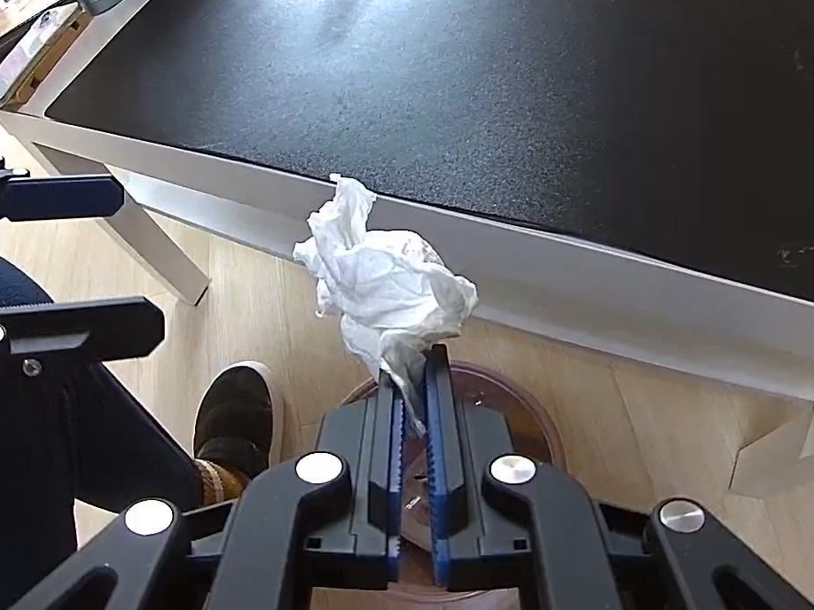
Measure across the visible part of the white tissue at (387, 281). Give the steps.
Actual span ~ 3.0 cm
Endpoints: (341, 332), (425, 241)
Span in pixels = sqrt((425 - 341)**2 + (332 - 241)**2) = 124 px
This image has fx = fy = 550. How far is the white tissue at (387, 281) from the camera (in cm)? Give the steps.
Depth = focal length * actual span / span in pixels = 550 * 3.0 / 124 = 13.3 cm
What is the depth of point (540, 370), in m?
0.644
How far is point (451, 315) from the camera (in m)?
0.131
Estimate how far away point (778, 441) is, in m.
0.416
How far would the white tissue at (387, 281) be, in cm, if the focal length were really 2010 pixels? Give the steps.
Depth = focal length * actual span / span in pixels = 2010 * 3.0 / 124 = 48.6 cm
